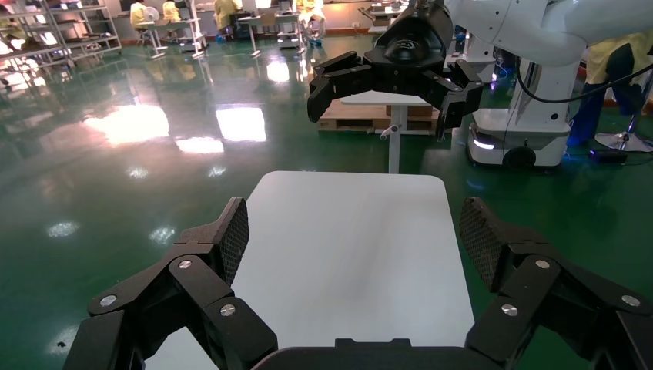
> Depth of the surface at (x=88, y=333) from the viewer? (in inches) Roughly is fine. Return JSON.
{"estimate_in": 3}
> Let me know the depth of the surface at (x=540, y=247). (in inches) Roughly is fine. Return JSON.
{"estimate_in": 5}
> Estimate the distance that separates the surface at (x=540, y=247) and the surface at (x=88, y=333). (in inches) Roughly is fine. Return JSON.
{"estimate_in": 5}
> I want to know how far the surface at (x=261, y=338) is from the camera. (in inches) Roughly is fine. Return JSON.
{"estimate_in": 3}
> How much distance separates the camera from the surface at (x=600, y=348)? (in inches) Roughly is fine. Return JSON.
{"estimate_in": 4}
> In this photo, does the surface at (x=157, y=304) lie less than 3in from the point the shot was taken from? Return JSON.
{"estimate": false}
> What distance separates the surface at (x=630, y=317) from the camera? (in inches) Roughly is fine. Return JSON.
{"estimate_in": 3}
